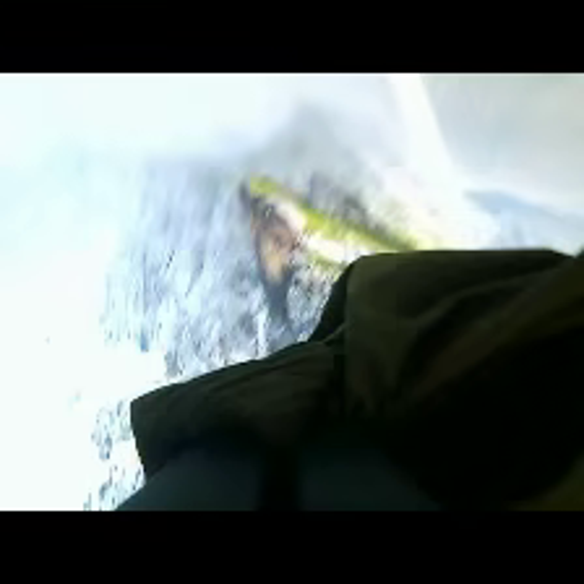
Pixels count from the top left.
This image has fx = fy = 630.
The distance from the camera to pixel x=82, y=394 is 511 millimeters.
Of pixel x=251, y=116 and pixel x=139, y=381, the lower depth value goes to pixel x=139, y=381.
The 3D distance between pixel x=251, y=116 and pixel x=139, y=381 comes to 323 millimeters.
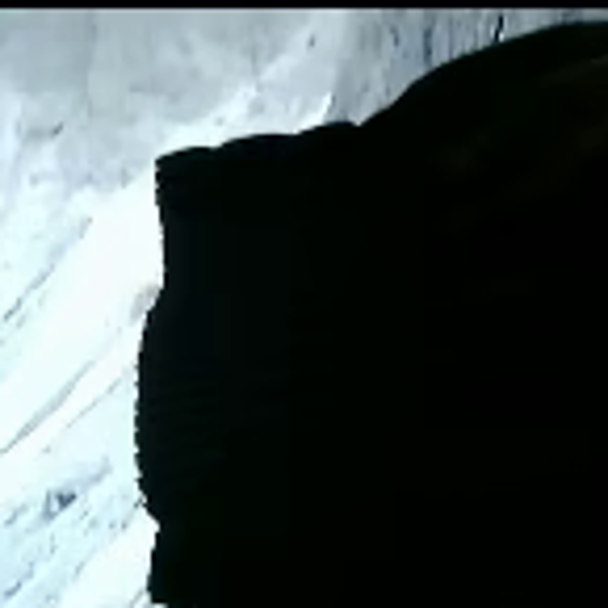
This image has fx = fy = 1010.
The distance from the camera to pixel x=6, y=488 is 298 millimeters.
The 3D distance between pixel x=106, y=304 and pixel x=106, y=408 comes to 32 millimeters.
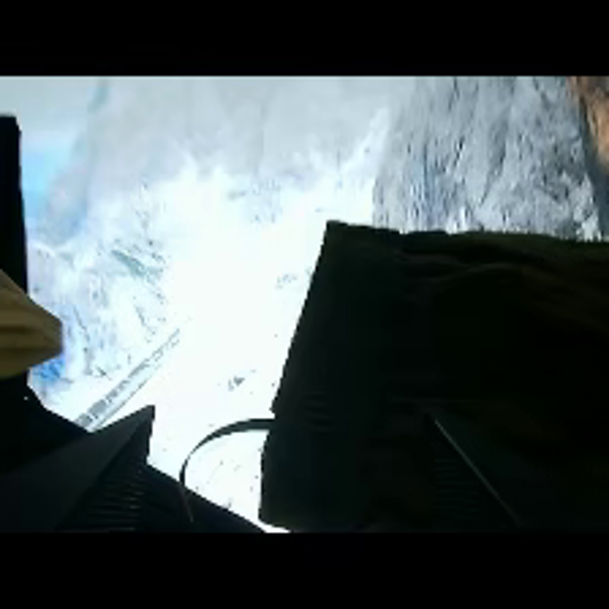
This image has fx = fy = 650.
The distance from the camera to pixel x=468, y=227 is 415 millimeters.
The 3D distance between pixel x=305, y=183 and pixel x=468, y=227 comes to 109 millimeters.
